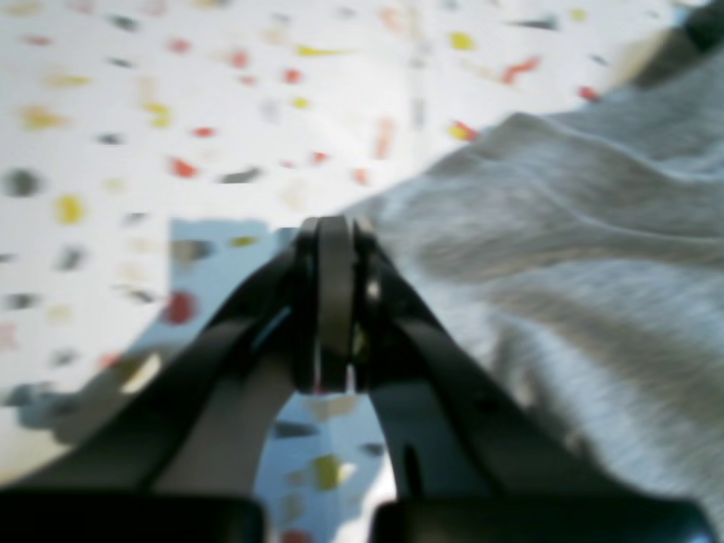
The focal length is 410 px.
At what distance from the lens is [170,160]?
0.165 meters

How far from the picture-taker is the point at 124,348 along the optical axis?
149 mm

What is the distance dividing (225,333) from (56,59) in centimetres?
17.7

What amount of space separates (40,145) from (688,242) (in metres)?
0.259

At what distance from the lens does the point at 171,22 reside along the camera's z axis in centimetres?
17.8

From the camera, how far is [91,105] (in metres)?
0.167

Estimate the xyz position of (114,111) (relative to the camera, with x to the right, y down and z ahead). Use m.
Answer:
(-0.106, -0.068, 0.168)

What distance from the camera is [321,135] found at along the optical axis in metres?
0.172

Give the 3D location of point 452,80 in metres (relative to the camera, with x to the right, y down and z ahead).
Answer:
(0.039, -0.083, 0.181)

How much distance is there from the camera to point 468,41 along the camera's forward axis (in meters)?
0.186

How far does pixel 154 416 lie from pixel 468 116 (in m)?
0.167

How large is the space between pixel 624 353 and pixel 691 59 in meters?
0.141

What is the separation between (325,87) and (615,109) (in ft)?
0.407

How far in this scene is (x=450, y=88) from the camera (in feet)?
0.592

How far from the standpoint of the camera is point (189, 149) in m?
0.167

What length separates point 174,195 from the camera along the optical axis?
0.163 m

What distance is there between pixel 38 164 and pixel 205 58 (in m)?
0.083

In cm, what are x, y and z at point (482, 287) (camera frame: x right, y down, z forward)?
(4.4, 0.6, 15.6)
